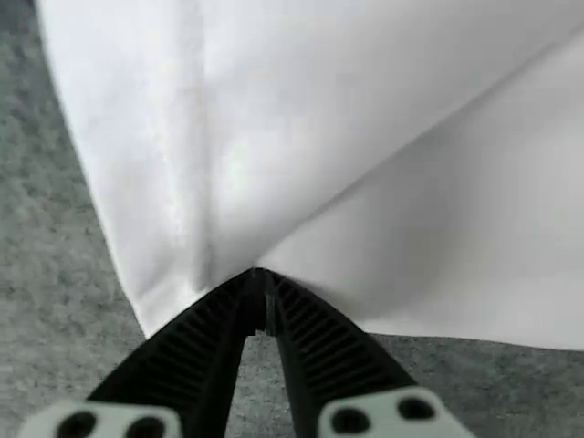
Operator: From where this photo was taken, how far away is pixel <424, 281>? Answer in inches.
Robot: 5.2 inches from the camera.
Operator: What's the distance from my viewpoint to pixel <420, 160>? Answer in inches.
Robot: 4.6 inches, roughly.
Operator: How far back from the lens is pixel <397, 85>? Answer in inches.
Robot: It's roughly 4.2 inches from the lens.
Operator: At what distance from the camera does pixel <537, 91> appear? Answer in inches.
Robot: Around 4.2 inches.
Operator: Can you tell if pixel <464, 105> is more than 8 inches away from the camera? Answer yes or no.
Robot: No
